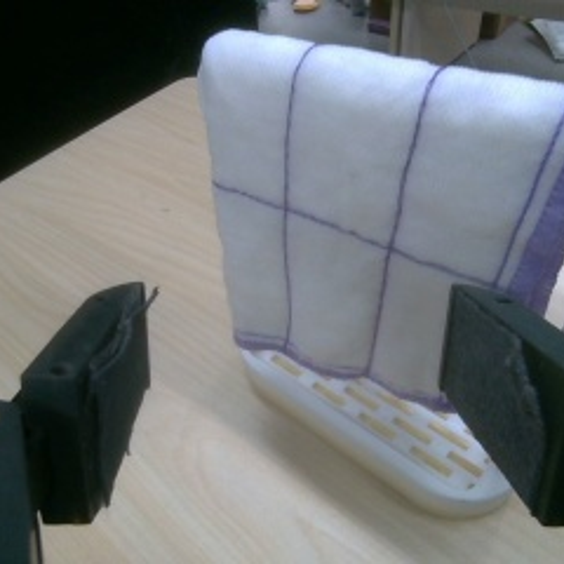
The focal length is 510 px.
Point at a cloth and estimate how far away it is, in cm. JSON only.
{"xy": [403, 170], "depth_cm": 15.7}
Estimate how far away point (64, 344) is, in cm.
7.4
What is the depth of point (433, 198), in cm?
15.6
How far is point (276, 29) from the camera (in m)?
2.299
